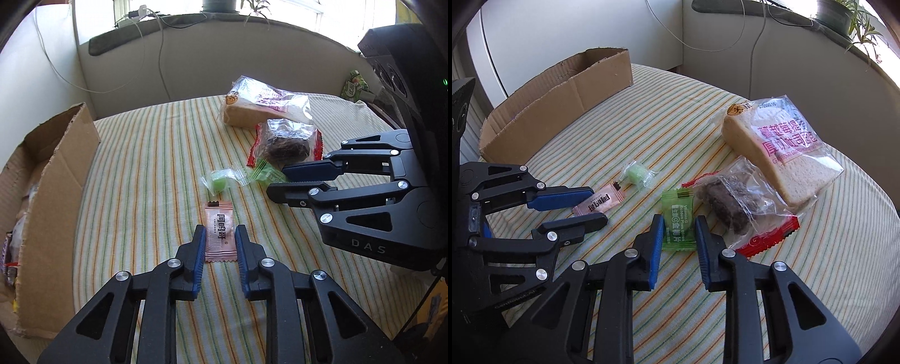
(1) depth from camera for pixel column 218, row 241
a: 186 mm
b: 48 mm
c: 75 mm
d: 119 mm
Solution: d
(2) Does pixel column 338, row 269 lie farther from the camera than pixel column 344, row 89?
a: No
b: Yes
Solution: a
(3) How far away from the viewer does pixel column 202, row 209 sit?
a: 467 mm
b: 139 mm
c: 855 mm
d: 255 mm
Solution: b
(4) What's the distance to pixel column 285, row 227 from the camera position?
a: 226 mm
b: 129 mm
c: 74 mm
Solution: b
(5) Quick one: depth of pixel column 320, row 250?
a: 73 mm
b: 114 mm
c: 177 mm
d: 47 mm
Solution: b
